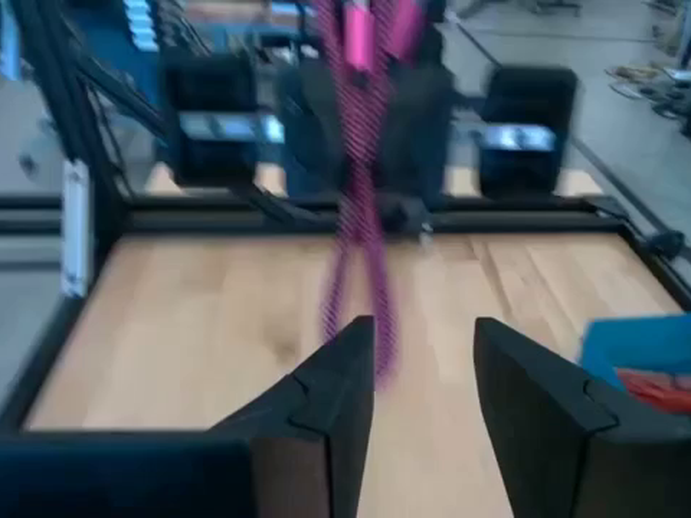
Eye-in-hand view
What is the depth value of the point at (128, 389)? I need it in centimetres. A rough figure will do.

46 centimetres

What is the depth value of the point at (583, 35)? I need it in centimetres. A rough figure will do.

462 centimetres

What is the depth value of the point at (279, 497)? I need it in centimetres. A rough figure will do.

4 centimetres

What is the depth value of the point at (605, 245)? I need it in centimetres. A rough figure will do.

65 centimetres

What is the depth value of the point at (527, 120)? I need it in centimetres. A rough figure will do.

22 centimetres

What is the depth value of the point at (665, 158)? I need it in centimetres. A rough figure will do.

276 centimetres

